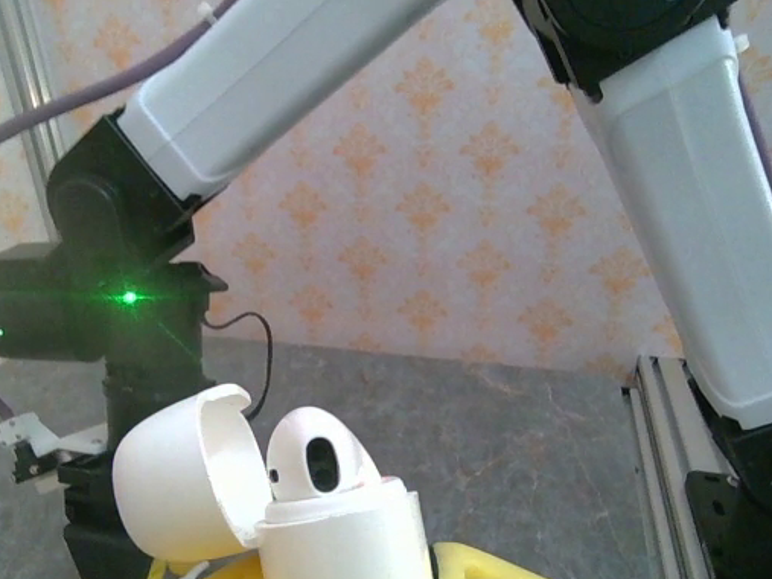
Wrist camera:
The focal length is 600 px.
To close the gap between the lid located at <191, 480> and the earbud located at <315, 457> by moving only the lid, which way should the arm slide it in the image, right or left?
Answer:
right
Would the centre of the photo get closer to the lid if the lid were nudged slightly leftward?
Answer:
no
